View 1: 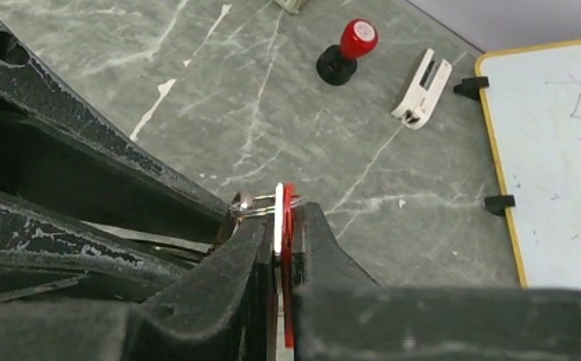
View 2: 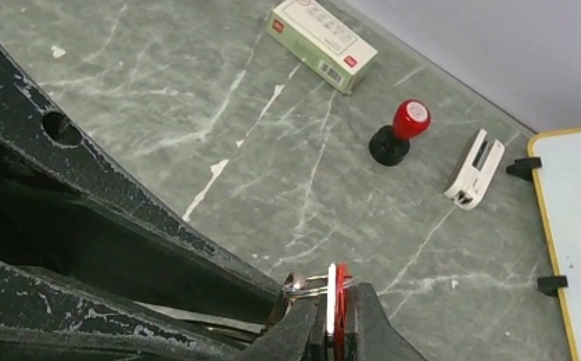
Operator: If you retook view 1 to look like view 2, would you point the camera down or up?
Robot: up
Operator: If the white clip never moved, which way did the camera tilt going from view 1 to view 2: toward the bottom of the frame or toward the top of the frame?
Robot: toward the top of the frame
